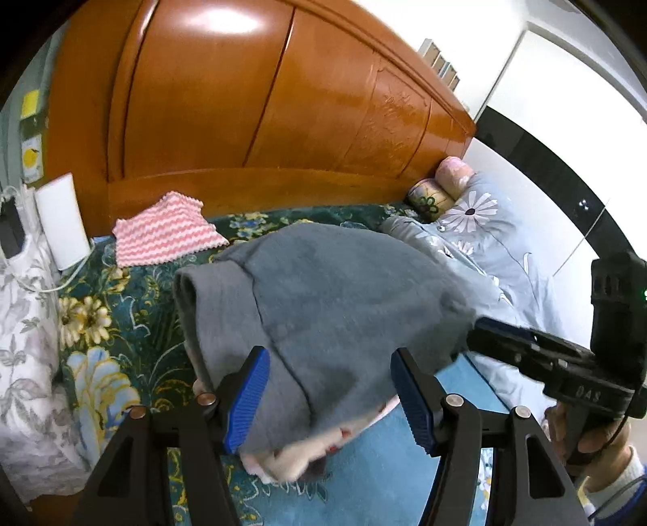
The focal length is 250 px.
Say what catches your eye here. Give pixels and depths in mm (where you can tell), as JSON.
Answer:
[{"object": "dark green floral bedspread", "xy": [121, 324], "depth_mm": 270}, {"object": "grey fleece garment", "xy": [344, 291]}, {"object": "wooden headboard", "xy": [263, 101], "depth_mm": 381}, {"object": "pink zigzag cloth", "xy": [166, 231], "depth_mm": 388}, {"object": "white box", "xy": [61, 219]}]

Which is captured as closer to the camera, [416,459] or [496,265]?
[416,459]

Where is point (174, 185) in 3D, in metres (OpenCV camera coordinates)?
(-0.313, -0.202, 0.411)

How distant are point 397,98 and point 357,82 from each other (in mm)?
176

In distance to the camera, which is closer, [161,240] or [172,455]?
[172,455]

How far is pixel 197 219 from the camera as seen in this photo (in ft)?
1.49

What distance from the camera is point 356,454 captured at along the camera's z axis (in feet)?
0.95

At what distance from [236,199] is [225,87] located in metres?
0.28

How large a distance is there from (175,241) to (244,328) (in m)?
0.36

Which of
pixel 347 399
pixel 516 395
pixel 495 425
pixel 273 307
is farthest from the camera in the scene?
pixel 516 395

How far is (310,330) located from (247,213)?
512mm

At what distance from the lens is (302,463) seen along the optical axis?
0.13 metres

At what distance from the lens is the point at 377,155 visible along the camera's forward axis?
69.7 cm

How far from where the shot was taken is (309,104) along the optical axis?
1.445 feet

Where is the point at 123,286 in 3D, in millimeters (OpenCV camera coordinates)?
(-331, 4, 306)

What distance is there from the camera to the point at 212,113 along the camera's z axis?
0.34 meters

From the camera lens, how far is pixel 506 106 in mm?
959

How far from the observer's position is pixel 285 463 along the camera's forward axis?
13.0 centimetres
